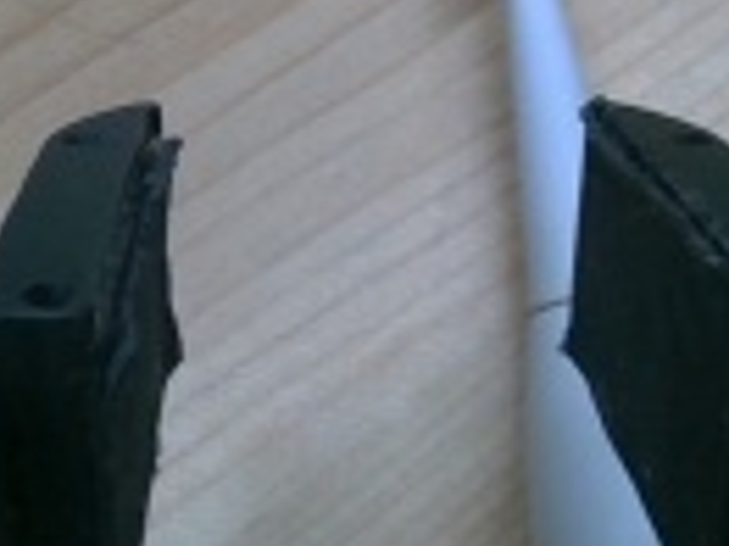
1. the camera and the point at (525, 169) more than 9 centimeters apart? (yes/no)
yes
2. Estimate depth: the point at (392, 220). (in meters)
0.181
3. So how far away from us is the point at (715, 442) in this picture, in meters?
0.083
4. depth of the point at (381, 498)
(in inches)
6.7
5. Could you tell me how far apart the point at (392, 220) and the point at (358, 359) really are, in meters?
0.021
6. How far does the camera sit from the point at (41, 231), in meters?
0.082
